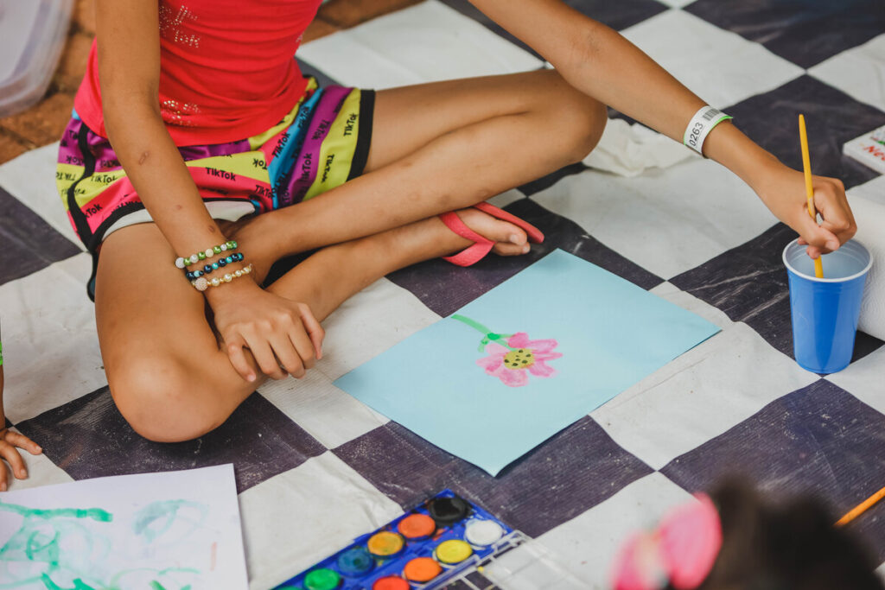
the yellow paintbrush at x=810, y=187 z distance from camera: 5 ft
viewer distance to the pink flip flop at x=482, y=241: 6 ft
